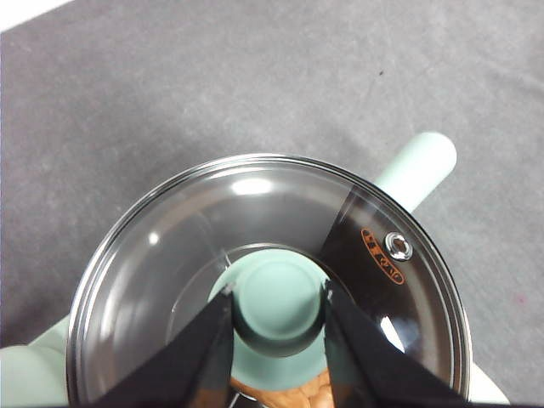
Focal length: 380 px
Relative to the camera, the spot at pixel <147, 243> sits at a depth of 6.9 in.
The vector from the spot at pixel <361, 127> to the spot at pixel <147, 243> has a length of 10.8 in.
The z-distance from the camera to the spot at pixel <4, 137> is 13.7 in.
